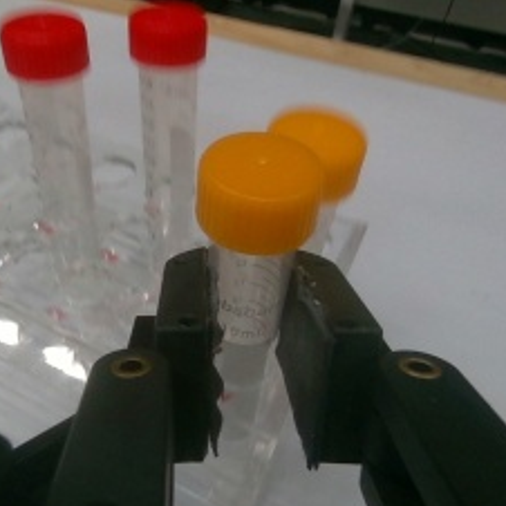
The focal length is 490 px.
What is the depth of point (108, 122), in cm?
32.5
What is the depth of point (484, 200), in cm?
27.8
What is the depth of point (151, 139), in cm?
14.7
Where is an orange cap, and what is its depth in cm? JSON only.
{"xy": [260, 171], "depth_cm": 6.4}
